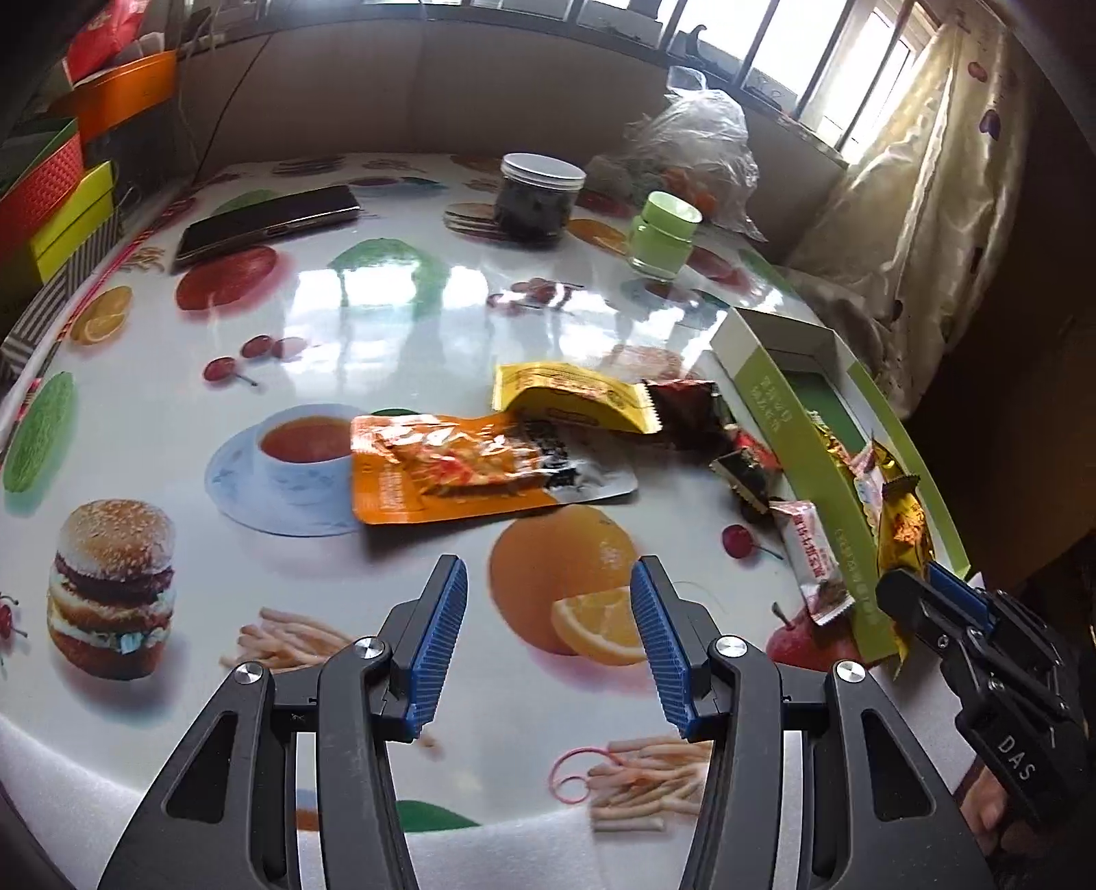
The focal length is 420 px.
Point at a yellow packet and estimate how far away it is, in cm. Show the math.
Location: (576, 398)
Edges: (494, 383), (653, 405)
Size in pixels = √((653 - 494)² + (405 - 383)²) = 161 px
Real size ≈ 8.0 cm
Depth = focal length × real size / size in pixels = 420 × 8.0 / 161 = 20.9 cm
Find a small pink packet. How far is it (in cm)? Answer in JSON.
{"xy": [816, 555], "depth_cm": 18.0}
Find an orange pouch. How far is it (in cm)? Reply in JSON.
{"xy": [466, 473], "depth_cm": 16.9}
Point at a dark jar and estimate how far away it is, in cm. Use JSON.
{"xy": [542, 199], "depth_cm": 29.3}
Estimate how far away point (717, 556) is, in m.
0.185
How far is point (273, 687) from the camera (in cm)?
6.3
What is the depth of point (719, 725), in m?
0.062
